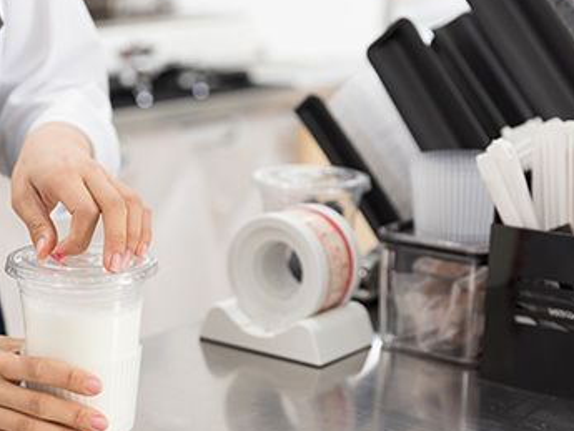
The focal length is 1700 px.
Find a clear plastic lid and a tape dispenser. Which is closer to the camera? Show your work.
Clear plastic lid: at (77, 270), depth ≈ 109.8 cm
Tape dispenser: at (293, 288), depth ≈ 134.2 cm
Depths: 109.8 < 134.2
Closer to the camera: clear plastic lid
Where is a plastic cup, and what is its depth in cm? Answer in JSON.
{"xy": [87, 325], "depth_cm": 109.0}
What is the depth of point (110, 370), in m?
1.108
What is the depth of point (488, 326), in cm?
124.9
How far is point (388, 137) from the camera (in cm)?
140.9
